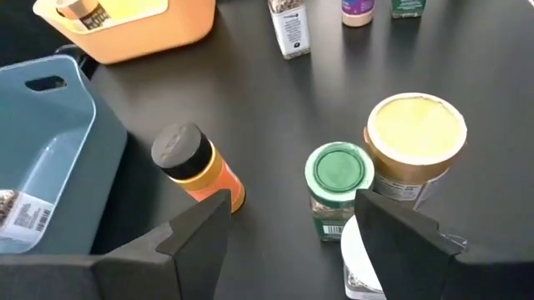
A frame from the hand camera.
A point one quarter of the way from the green-lidded jar at (340, 169) toward the black lid at (182, 151) lies on which side of the green-lidded jar at (340, 169), left or right? Answer in JSON.

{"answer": "left"}

If the image centre were the origin and the x-axis pointed right, would the black lid at (182, 151)'s x value be positive or negative? Answer in JSON.

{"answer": "negative"}

